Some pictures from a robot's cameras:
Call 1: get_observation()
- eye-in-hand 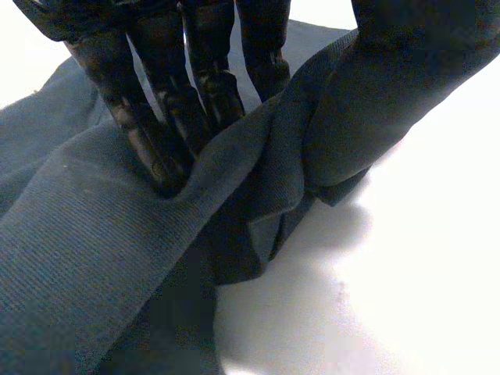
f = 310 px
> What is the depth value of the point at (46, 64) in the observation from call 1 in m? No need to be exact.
About 0.64 m
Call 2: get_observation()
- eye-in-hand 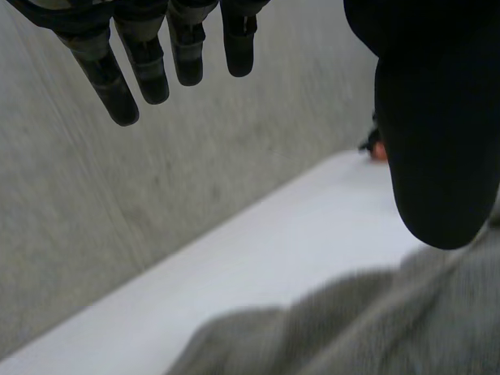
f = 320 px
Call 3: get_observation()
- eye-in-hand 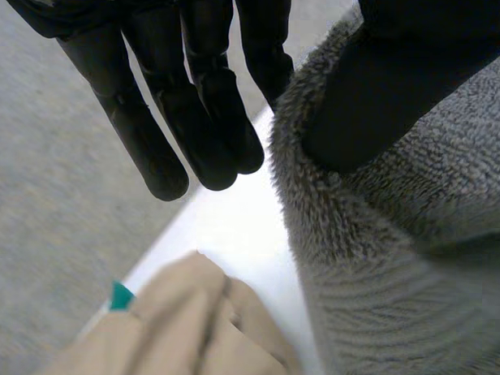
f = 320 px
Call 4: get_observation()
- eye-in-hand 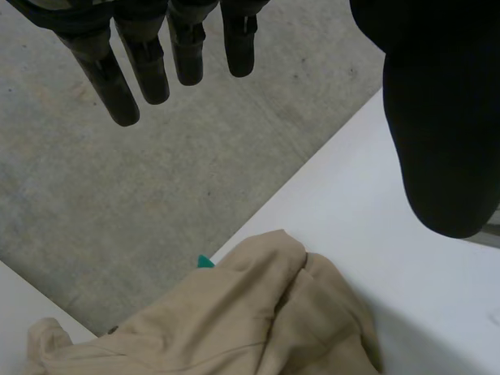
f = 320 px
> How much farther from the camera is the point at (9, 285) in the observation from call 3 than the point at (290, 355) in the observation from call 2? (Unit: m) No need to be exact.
0.26 m
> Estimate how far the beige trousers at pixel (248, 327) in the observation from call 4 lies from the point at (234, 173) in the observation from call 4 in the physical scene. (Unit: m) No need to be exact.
About 0.42 m
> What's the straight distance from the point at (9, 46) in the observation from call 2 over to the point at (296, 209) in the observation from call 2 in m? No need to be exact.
About 0.55 m
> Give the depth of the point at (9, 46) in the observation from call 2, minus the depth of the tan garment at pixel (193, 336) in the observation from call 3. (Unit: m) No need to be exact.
0.22 m
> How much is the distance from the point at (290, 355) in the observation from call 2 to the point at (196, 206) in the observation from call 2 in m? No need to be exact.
About 0.46 m
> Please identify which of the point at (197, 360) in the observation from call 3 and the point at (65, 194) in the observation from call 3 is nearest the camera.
The point at (197, 360) in the observation from call 3
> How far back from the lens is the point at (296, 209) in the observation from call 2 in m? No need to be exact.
About 0.61 m
